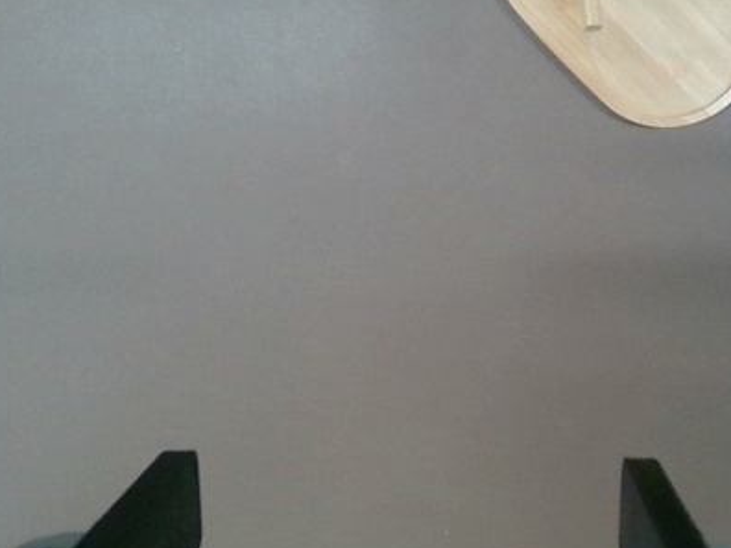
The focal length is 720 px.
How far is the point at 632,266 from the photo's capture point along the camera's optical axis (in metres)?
0.547

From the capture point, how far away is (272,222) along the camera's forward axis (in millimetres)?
584

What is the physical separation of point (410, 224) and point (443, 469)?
215 mm

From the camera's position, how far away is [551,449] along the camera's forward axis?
59.8 cm

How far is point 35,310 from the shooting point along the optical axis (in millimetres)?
637

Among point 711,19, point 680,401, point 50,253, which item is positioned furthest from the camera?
point 50,253

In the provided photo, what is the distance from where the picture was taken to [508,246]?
1.832 ft

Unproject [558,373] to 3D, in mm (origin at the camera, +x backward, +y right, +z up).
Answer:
(-580, 159, -82)

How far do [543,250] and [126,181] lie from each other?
0.337 m

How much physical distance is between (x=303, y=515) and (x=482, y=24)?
0.441 m

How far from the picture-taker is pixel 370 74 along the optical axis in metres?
0.540

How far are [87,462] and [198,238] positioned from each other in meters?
0.232

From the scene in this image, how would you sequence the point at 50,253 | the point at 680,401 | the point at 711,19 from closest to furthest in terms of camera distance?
1. the point at 711,19
2. the point at 680,401
3. the point at 50,253

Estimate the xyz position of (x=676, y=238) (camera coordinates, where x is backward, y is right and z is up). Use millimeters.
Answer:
(-535, 244, 27)

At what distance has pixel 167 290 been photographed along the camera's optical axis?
61.4 centimetres

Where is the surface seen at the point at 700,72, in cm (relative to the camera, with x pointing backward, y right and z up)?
(-49.6, 24.8, 14.9)

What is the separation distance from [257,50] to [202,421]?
31.4cm

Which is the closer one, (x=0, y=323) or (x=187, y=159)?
(x=187, y=159)

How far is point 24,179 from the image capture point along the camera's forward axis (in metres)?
0.607

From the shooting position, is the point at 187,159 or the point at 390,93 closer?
the point at 390,93

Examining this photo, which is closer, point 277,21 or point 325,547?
point 277,21

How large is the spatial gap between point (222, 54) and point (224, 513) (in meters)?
0.394

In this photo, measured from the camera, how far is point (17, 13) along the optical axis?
0.571 m
